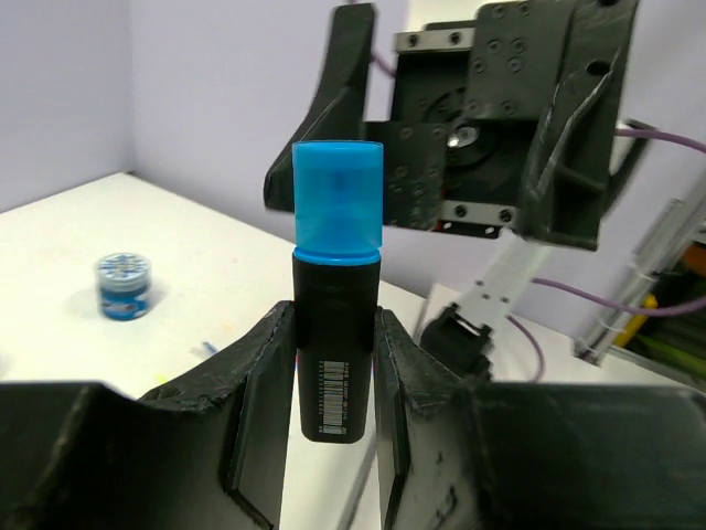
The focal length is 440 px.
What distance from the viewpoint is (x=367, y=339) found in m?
0.142

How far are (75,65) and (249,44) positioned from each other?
298 mm

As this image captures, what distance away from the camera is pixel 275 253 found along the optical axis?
2.668 feet

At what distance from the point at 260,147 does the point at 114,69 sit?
0.308m

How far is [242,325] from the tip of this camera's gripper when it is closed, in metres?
0.514

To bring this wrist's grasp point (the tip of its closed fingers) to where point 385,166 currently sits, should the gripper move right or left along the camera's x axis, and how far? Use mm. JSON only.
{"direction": "right", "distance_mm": 22}

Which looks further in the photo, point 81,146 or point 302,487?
point 81,146

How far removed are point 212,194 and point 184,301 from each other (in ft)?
1.141

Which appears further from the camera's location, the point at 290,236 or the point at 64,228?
the point at 290,236

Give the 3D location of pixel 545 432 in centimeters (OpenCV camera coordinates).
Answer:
(1.4, 1.2, 3.2)

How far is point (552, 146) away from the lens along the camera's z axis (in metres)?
0.129

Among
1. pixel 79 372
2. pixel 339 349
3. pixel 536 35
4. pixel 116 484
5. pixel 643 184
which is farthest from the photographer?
pixel 643 184

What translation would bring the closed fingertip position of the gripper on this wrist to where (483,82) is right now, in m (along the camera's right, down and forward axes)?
(0.064, -0.099, 0.040)

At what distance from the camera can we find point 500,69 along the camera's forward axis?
0.187 meters

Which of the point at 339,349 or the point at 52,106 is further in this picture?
the point at 52,106

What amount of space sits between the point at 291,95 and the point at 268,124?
0.073m

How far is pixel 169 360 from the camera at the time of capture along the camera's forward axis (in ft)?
1.808

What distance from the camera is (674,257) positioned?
651 millimetres

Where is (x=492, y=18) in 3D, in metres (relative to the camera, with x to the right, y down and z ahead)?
(0.061, -0.110, 0.188)

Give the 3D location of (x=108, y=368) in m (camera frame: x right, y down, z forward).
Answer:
(-0.296, 0.120, 0.520)

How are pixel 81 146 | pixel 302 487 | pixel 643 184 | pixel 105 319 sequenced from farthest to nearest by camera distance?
pixel 81 146 → pixel 643 184 → pixel 105 319 → pixel 302 487

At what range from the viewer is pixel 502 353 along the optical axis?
0.729 m

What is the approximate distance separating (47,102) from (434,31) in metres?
0.763

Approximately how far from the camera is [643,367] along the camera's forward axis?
79.5cm

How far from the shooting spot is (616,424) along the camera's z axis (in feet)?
0.109

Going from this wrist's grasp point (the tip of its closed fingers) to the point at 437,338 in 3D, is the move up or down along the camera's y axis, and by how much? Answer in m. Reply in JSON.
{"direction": "down", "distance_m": 0.067}

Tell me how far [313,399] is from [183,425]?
57 mm
